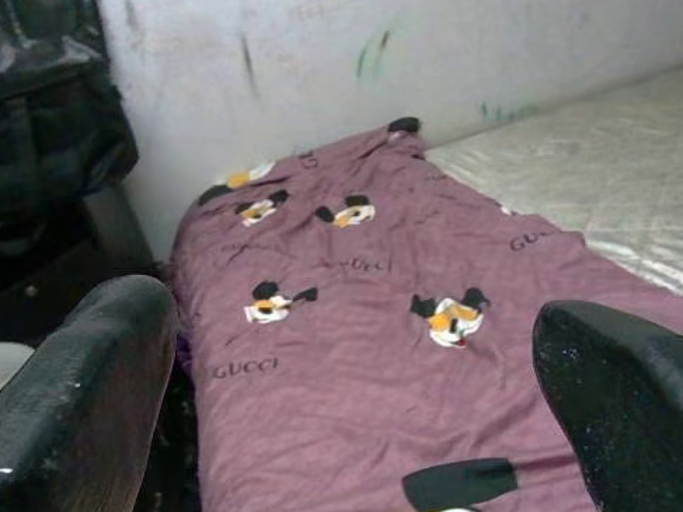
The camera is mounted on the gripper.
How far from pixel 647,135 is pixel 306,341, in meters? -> I get 0.900 m.
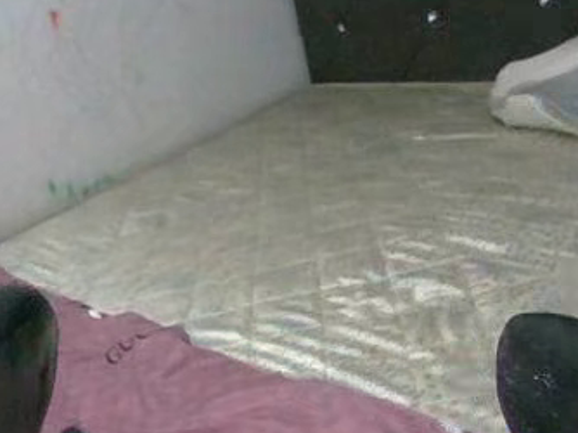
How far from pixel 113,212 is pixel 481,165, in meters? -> I get 0.711 m.
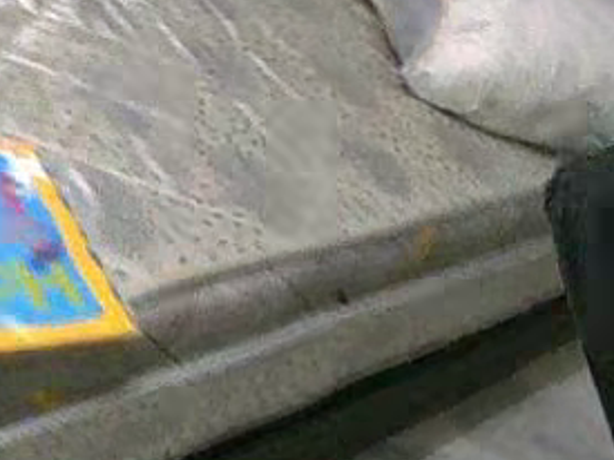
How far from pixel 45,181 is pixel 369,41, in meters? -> I get 0.531 m.
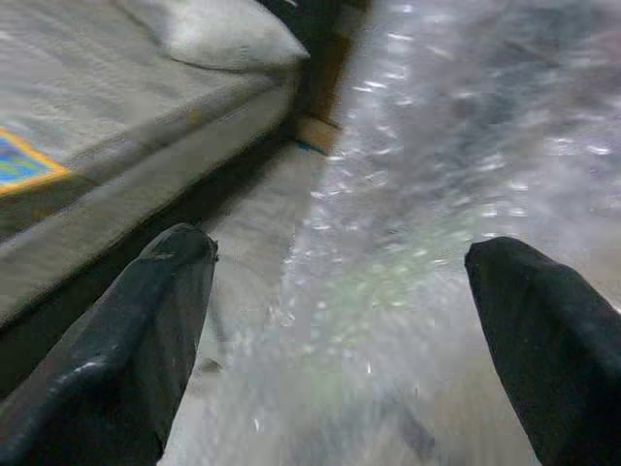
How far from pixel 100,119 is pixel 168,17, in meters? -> I get 0.376 m.
